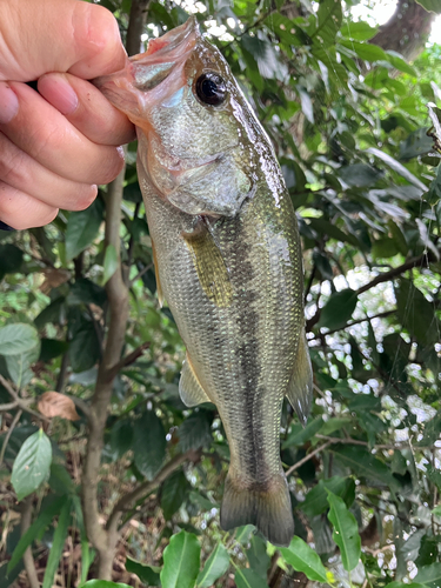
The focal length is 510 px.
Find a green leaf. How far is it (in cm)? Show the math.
Pixel: (345, 532)
Opposite edges: (329, 490), (354, 567)
Apparent size = sqrt((354 - 329)^2 + (567 - 490)^2) = 81 px
True size: about 6.0 cm
Distance from the camera = focal length * true size / apparent size = 510 * 6.0 / 81 = 37.8 cm
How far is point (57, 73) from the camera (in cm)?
28.5
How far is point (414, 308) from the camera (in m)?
0.458
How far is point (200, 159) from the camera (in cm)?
34.3
